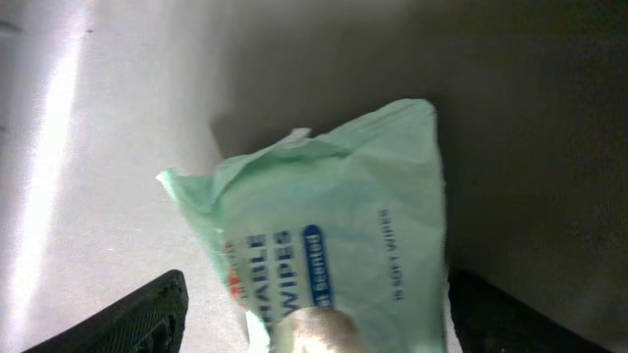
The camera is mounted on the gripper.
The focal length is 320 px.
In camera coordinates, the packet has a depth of 87 mm.
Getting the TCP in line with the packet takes 1 mm right and 26 mm up.
